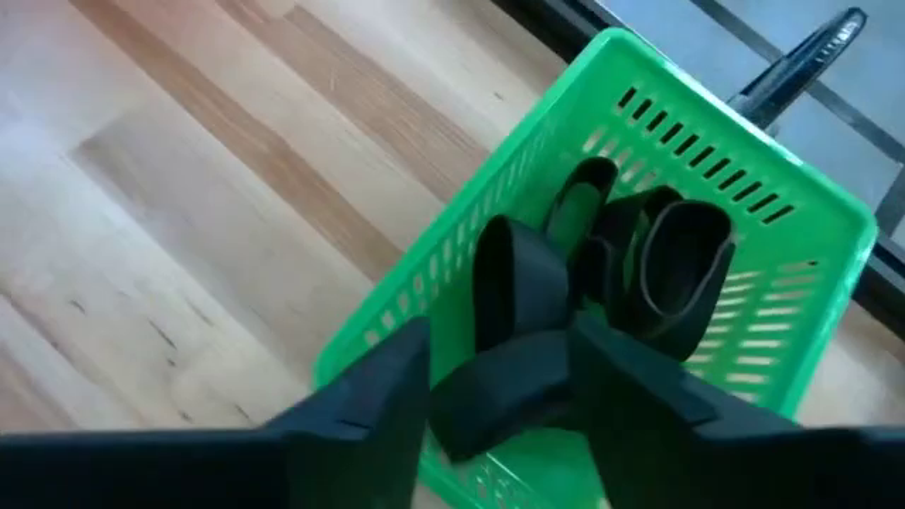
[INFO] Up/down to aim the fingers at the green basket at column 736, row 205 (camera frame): up
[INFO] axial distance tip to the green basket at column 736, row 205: 0.07 m
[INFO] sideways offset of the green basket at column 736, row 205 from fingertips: right by 0.09 m
